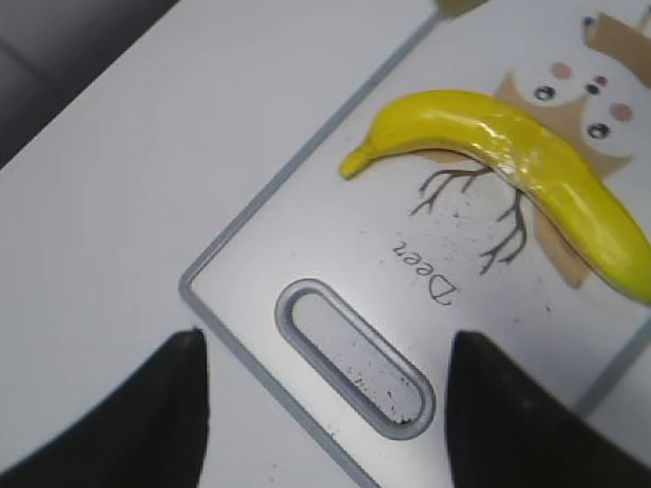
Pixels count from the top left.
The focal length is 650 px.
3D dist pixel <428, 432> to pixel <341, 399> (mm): 51
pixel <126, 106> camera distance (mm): 446
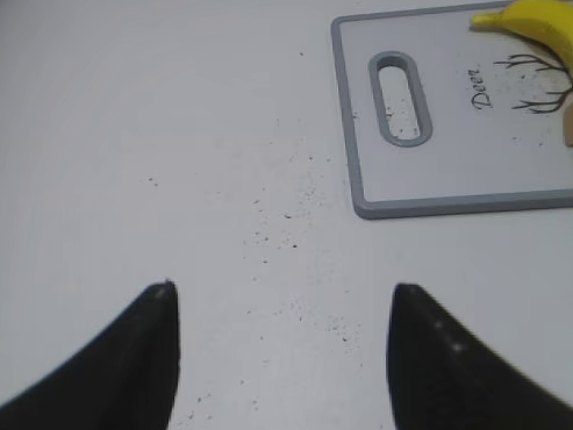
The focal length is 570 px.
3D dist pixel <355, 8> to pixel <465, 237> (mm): 267
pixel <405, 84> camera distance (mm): 478
